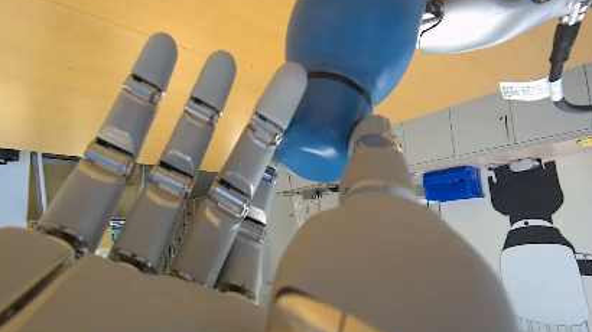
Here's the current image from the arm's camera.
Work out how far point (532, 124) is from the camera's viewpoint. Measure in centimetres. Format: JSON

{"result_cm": 287.0}

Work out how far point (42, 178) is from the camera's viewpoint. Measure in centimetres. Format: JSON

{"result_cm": 378.8}

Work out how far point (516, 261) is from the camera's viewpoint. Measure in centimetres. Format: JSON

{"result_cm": 338.7}

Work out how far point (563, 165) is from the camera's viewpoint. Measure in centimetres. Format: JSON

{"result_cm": 316.5}

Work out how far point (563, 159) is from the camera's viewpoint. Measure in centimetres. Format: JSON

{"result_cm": 316.7}

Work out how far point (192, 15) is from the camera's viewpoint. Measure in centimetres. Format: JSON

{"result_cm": 58.6}

